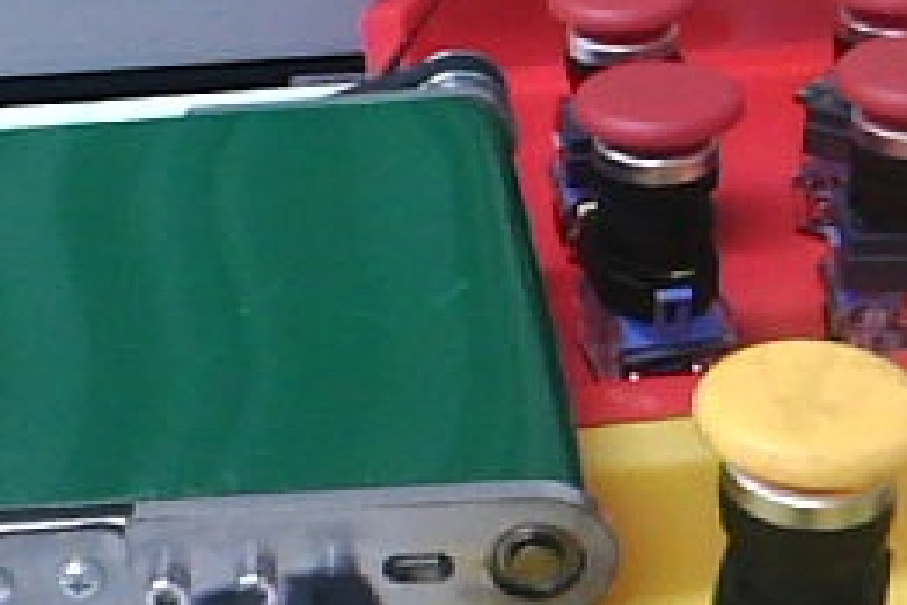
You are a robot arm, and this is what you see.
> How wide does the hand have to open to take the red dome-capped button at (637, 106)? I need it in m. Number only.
0.036
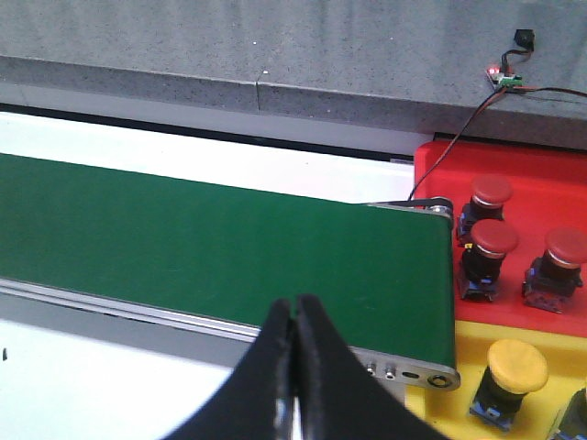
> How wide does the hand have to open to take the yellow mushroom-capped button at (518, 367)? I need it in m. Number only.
0.037
